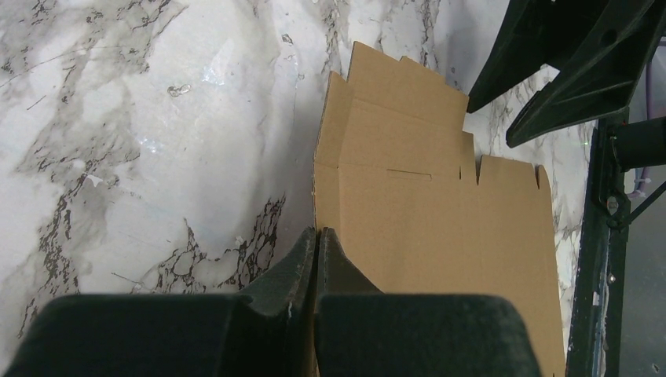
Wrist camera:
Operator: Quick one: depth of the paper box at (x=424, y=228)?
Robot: about 23.4 cm
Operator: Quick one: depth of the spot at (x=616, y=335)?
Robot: about 43.8 cm
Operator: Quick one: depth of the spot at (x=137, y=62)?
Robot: about 17.3 cm
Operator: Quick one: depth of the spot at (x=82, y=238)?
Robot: about 15.4 cm
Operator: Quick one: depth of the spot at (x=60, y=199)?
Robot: about 15.1 cm
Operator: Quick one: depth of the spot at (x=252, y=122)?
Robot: about 20.3 cm
